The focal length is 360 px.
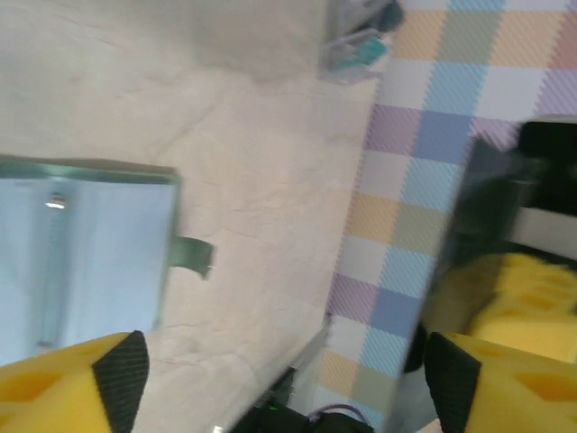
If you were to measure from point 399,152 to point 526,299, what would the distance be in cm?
59.3

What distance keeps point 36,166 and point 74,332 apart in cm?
8.2

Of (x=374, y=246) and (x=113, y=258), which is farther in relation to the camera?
(x=374, y=246)

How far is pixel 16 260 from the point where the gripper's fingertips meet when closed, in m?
0.118

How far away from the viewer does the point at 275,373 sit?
508 mm

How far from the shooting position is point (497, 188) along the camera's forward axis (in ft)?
0.320

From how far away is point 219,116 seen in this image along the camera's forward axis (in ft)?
0.812

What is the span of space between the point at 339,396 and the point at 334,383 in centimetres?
2.9

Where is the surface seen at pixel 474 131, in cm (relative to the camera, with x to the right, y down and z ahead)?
(33.6, -15.2, 61.8)

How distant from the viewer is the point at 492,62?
59.8cm

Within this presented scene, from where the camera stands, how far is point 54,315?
15.9 centimetres

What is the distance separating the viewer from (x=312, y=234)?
1.630 feet

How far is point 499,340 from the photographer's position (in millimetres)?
109

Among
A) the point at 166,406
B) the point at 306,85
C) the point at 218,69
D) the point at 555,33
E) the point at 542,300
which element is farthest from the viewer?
the point at 555,33

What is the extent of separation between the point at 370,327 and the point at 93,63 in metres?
0.695

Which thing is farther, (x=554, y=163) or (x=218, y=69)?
(x=218, y=69)

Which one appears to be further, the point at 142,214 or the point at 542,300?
the point at 142,214

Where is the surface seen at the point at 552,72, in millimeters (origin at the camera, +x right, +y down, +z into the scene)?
(432, -233, 564)

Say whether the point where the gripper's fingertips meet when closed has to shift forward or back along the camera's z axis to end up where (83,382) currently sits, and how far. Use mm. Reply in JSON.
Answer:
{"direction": "back", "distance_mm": 27}

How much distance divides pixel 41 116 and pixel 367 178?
0.622 meters

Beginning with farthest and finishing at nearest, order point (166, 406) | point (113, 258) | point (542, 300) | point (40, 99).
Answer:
point (166, 406), point (113, 258), point (40, 99), point (542, 300)

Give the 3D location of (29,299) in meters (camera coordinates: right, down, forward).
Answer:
(-0.107, 0.034, 0.147)

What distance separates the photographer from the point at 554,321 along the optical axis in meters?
0.107

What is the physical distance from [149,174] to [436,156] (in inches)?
22.80

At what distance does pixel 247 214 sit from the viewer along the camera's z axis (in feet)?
1.044

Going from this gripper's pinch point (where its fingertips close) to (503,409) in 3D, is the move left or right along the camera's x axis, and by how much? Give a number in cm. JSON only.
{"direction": "right", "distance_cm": 3.8}

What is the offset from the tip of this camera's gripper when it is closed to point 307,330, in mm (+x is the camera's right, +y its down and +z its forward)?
(41, 159, 516)
